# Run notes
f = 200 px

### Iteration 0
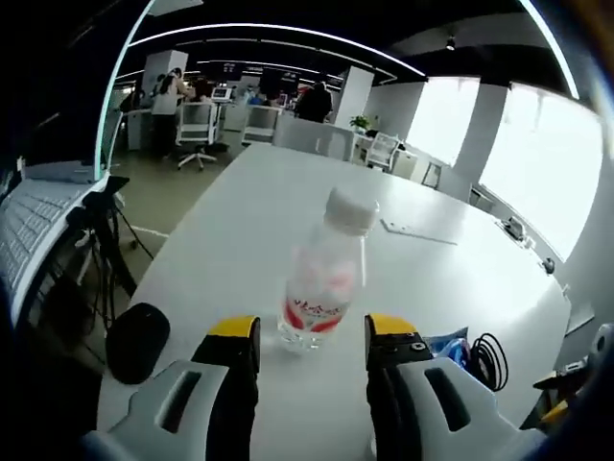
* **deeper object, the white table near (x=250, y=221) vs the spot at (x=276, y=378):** the white table near (x=250, y=221)

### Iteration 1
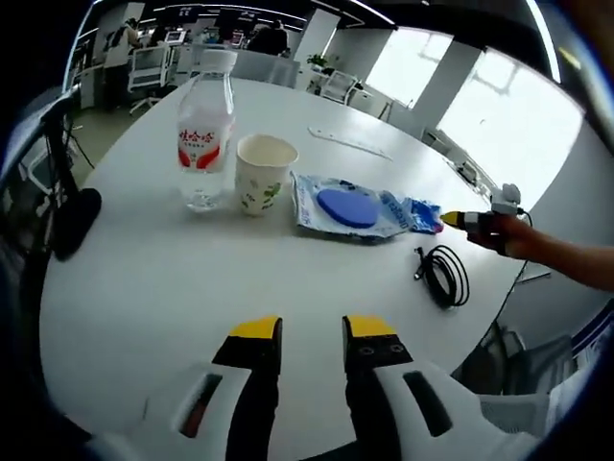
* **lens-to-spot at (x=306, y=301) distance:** 20 cm

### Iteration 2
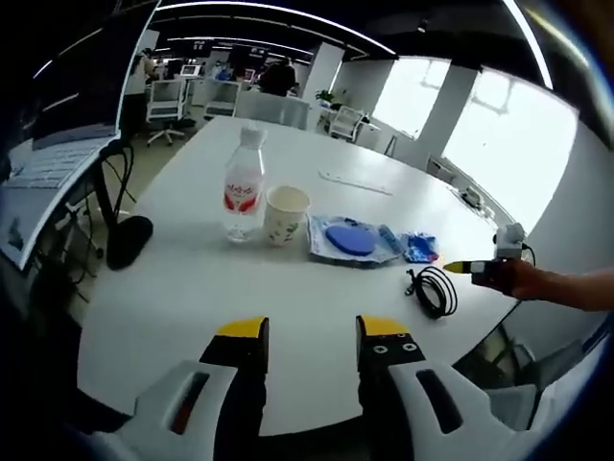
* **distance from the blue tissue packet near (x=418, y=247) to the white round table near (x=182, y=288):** 50 cm
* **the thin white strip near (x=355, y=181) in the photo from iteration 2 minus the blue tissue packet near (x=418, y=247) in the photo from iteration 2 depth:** 20 cm
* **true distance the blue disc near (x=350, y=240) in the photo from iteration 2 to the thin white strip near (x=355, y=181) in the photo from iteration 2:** 34 cm
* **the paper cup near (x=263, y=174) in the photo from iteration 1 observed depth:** 19 cm
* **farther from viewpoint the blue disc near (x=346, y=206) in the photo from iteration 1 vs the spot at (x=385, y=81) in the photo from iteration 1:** the spot at (x=385, y=81) in the photo from iteration 1
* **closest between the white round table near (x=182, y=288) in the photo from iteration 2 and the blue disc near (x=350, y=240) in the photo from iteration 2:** the white round table
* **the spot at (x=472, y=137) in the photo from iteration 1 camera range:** 185 cm
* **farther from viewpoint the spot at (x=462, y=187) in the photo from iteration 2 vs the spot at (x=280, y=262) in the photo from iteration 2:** the spot at (x=462, y=187) in the photo from iteration 2
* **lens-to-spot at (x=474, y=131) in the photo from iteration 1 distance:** 180 cm
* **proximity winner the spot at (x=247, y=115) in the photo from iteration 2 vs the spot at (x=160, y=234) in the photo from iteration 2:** the spot at (x=160, y=234) in the photo from iteration 2
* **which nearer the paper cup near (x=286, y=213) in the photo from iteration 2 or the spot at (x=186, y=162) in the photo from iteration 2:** the paper cup near (x=286, y=213) in the photo from iteration 2
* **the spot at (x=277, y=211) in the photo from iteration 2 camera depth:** 27 cm
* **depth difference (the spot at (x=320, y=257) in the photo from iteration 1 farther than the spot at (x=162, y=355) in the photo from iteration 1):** 13 cm
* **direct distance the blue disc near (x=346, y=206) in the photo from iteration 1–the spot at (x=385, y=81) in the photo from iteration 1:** 424 cm
